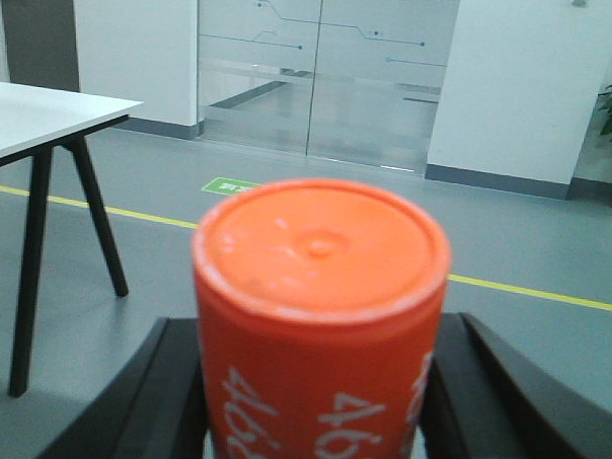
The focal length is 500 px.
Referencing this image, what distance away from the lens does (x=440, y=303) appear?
8.0 centimetres

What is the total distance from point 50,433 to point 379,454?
57.04 inches

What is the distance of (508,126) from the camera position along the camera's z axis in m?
3.217

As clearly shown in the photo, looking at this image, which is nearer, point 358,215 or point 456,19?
point 358,215

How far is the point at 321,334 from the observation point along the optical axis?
0.071 metres

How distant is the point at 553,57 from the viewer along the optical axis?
9.949ft

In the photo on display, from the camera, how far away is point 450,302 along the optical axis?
6.601ft

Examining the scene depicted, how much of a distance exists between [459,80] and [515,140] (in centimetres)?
52.9

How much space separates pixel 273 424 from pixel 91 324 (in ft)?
5.864

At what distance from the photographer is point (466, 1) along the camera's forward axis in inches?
119.48

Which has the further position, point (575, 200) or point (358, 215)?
point (575, 200)

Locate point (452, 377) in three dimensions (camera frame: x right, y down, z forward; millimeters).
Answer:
(25, 26, 88)

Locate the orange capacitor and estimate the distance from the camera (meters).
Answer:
(323, 320), 0.070 meters

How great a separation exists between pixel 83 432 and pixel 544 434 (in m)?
0.066

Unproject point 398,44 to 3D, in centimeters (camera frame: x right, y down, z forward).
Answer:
(60.2, -120.6, 322.6)

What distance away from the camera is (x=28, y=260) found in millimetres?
1358

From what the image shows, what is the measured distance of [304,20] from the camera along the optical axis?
129.62 inches

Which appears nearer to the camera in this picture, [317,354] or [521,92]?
[317,354]
